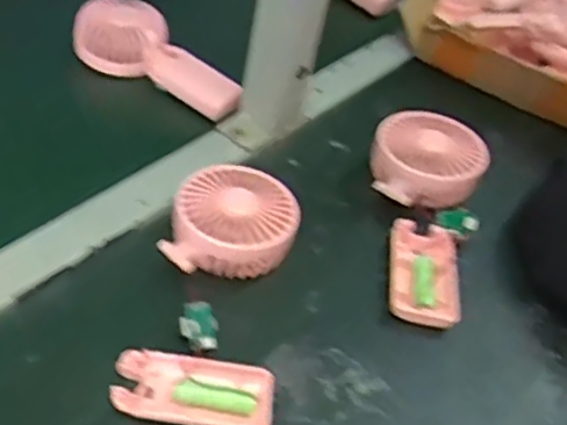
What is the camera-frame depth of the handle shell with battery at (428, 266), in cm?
53.8
